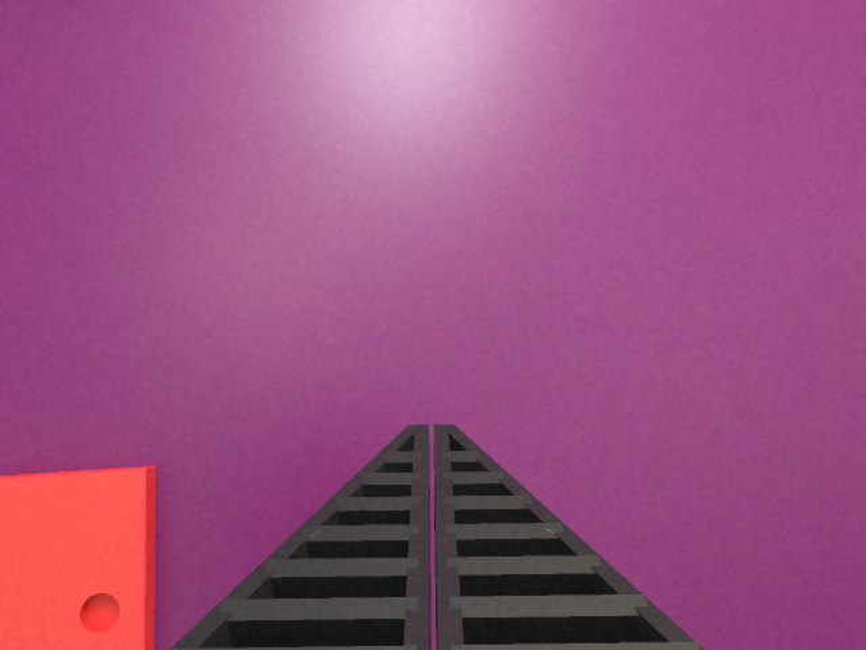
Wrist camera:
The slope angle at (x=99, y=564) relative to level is 0°.
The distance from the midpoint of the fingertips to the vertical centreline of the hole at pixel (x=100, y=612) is 76 mm.
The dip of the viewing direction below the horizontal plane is 76°.
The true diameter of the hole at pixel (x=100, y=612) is 8 mm.
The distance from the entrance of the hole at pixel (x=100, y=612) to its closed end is 4 mm.
